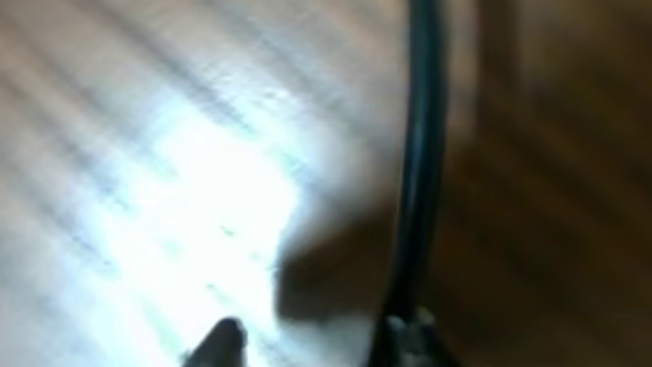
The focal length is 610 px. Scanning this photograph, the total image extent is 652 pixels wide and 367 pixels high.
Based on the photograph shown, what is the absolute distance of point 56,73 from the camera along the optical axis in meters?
0.101

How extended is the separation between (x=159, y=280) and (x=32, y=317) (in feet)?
0.110

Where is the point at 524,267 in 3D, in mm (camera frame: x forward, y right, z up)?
(91, 29, -12)

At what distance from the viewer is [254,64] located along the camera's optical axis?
0.299 feet

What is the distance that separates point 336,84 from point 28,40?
5.4cm

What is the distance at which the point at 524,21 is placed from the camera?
80 millimetres

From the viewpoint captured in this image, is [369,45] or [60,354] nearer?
[369,45]

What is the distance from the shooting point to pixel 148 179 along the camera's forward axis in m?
0.103

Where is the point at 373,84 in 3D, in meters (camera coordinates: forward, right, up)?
(0.088, 0.007, 0.014)

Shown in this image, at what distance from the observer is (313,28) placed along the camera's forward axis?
8.7cm

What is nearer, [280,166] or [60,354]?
[280,166]

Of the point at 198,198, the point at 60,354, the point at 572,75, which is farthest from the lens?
the point at 60,354

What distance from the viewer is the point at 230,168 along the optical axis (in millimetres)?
98

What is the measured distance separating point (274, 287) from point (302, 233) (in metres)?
0.012

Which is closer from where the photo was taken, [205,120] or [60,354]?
[205,120]

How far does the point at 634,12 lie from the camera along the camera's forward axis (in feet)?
0.250

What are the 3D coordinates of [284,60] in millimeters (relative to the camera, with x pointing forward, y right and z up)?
(90, -6, 18)

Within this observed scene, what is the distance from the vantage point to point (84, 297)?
116 mm

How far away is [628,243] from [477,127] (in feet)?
0.086

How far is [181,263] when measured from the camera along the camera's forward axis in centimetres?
10.7

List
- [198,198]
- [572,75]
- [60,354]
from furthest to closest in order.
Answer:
[60,354] → [198,198] → [572,75]
